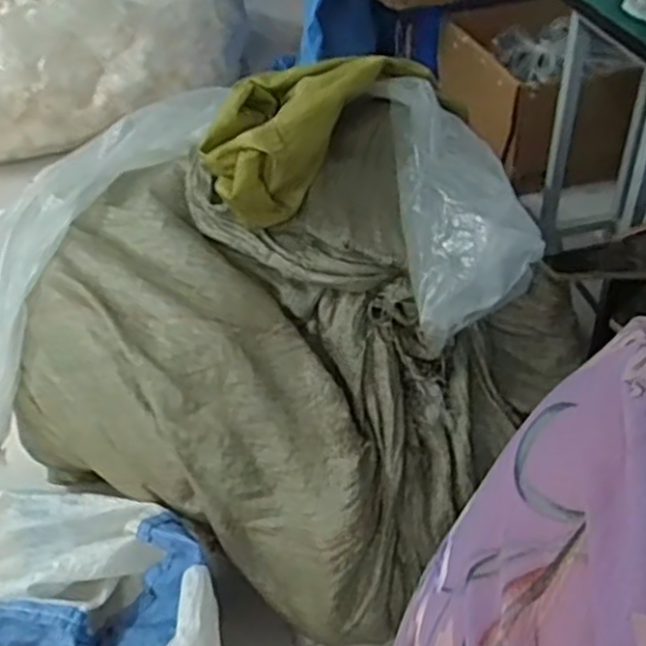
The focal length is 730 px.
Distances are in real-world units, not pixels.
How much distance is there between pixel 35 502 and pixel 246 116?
23.66 inches

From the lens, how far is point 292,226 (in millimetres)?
1034

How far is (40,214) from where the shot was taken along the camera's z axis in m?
1.056

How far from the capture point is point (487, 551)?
21.2cm

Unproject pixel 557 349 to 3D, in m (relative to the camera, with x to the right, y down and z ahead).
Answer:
(0.343, 0.038, 1.052)

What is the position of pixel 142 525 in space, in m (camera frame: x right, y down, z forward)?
(-0.226, 0.254, 0.936)

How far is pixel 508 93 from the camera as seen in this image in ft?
5.026

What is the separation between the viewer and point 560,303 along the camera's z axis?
1.034 metres

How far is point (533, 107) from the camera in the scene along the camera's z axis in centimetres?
149.2

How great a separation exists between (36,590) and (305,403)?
407mm

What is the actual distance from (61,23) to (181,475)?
1.362m

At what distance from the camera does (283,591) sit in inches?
36.01

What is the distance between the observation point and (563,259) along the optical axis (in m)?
1.023

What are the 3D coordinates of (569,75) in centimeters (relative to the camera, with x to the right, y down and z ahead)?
(50.2, -50.4, 144.1)

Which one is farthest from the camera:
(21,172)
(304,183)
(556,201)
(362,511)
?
(21,172)

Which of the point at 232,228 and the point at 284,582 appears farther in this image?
the point at 232,228

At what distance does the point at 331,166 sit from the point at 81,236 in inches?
14.33

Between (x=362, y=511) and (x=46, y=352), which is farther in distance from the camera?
(x=46, y=352)

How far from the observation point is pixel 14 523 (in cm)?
101.7

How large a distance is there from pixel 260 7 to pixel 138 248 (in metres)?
1.815

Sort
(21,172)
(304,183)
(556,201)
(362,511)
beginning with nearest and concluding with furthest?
(362,511) < (304,183) < (556,201) < (21,172)

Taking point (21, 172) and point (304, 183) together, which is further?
point (21, 172)

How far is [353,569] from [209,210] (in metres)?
0.523
